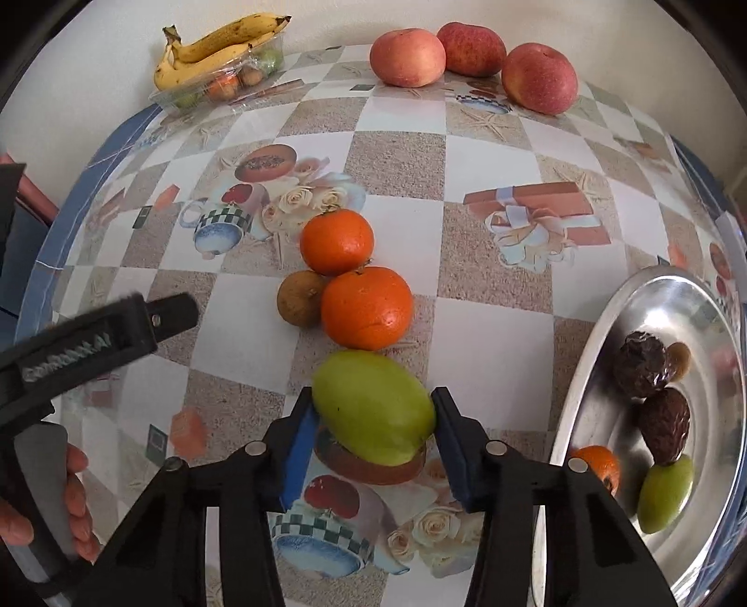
1. If you push the steel plate near (588, 374) toward the centre of the photo, on which side of it are you, left or right?
(A) left
(B) right
(B)
2. Looking from the bottom of the picture upward, is the green mango seen earlier than the small brown fruit near (299, 298)?
(A) no
(B) yes
(B)
